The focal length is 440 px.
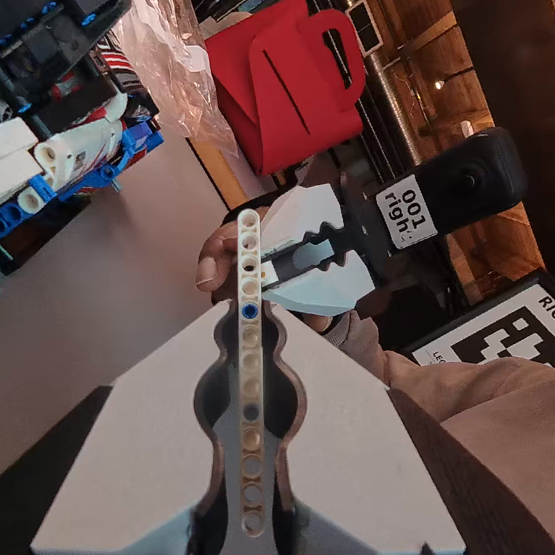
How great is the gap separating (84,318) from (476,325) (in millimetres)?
824

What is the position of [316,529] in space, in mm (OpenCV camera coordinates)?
(6, 40, 64)

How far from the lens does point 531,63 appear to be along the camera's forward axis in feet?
13.091

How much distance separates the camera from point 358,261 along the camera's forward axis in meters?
0.247

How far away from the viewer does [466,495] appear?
6.9cm

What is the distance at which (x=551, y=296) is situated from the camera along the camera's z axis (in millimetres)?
844

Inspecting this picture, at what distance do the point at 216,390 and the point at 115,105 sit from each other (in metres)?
0.166

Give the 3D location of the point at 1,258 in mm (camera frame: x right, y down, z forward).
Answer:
(-104, -6, 162)

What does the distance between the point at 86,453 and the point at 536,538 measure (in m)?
0.075

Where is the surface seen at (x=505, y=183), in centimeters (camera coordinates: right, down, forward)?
(12.1, -4.7, 25.5)

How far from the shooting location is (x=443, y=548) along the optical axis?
60 mm

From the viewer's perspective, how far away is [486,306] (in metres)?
0.883

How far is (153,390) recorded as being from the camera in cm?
9.1

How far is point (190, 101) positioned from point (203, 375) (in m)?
0.484

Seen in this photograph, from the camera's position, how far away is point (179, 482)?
6.9 cm

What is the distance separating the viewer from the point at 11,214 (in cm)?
15.8
